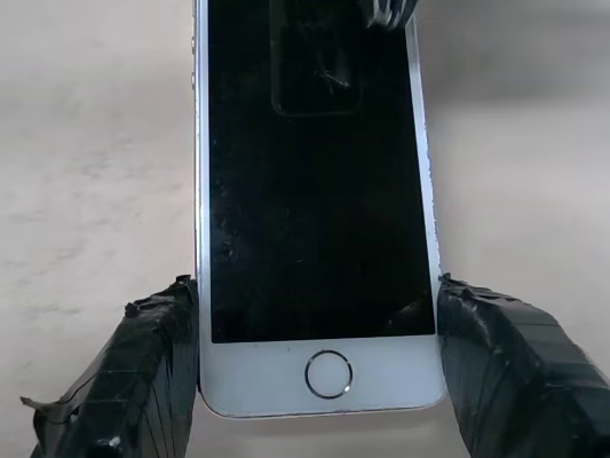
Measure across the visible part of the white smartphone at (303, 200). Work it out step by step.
Real span ≈ 5.5 cm
Edge pixels: (197, 204), (432, 197)
Span in pixels = sqrt((432 - 197)^2 + (204 - 197)^2) = 235 px
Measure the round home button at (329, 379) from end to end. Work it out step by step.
Real span ≈ 1.0 cm
Edge pixels: (329, 350), (329, 399)
Span in pixels = 399 - 350 = 49 px
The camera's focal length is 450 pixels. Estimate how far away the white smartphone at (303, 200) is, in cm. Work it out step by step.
Distance from the camera = focal length * real span / span in pixels = 450 * 5.5 / 235 = 10.5 cm
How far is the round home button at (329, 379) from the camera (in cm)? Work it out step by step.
Distance from the camera = focal length * real span / span in pixels = 450 * 1.0 / 49 = 9.2 cm
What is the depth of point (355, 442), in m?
0.105
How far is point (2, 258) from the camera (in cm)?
11.2
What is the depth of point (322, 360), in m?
0.098
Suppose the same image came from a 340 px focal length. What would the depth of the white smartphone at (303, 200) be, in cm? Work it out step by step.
Distance from the camera = focal length * real span / span in pixels = 340 * 5.5 / 235 = 8.0 cm
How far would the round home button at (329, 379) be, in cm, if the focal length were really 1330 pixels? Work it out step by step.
Distance from the camera = focal length * real span / span in pixels = 1330 * 1.0 / 49 = 27.1 cm
